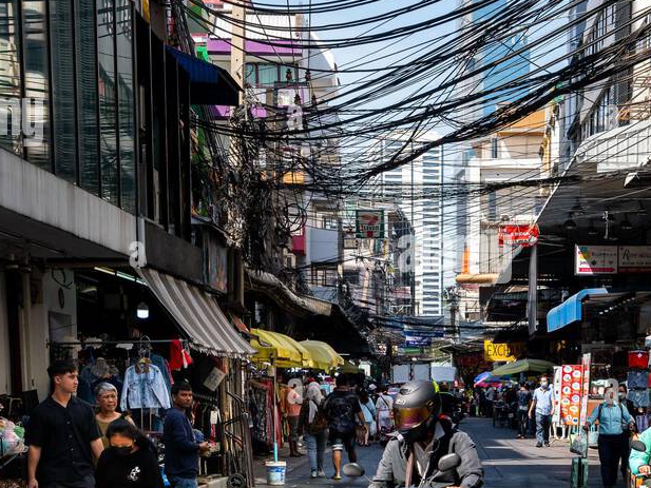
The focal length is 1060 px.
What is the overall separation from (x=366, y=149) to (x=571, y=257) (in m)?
18.0

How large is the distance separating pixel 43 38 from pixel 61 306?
17.0ft

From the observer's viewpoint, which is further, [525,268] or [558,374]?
[525,268]

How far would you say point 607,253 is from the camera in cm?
2654

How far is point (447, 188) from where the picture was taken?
24.7 metres

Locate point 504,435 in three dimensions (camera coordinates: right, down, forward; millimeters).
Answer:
(6582, 7070, 38268)

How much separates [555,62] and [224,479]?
9254 millimetres

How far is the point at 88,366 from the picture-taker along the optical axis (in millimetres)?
15526

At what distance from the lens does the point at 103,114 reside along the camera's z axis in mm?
15525

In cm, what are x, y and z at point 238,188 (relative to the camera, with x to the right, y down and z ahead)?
(-203, -132, 2595)

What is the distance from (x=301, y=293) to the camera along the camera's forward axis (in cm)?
4018

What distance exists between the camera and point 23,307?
49.4ft

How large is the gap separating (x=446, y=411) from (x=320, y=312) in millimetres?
28808

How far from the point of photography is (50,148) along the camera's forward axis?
12869mm

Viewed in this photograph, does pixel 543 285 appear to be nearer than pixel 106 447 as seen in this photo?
No

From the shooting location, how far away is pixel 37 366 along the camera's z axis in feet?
50.4

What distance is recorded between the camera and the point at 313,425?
21403 millimetres

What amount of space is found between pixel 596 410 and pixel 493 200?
441 inches

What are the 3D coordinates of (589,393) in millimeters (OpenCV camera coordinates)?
(5765, 3277, 22614)

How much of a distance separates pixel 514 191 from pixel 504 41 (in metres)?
26.5

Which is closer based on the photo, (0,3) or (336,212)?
(0,3)

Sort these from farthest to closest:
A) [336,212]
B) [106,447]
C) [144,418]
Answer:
[336,212] > [144,418] > [106,447]

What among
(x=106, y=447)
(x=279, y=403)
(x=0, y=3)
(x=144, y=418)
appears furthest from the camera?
(x=279, y=403)
